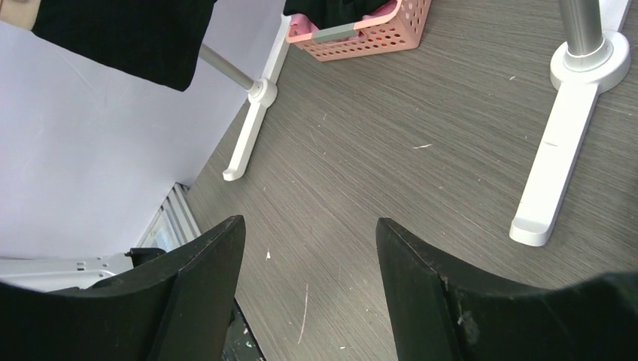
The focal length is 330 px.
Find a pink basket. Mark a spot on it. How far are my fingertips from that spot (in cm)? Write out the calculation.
Where the fingertips would meet: at (308, 223), depth ≈ 14.9 cm
Pink basket: at (388, 33), depth ≈ 44.4 cm
Ahead = object depth - fingertip depth = 44.4 - 14.9 = 29.5 cm
Right of the fingertips ≈ 10.4 cm
Down from the fingertips ≈ -22.5 cm
Distance = √(ahead² + right² + down²) = √(29.5² + 10.4² + (-22.5)²) = 38.5 cm
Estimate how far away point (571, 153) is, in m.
0.29
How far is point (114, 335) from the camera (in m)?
0.06
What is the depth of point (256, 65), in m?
0.76
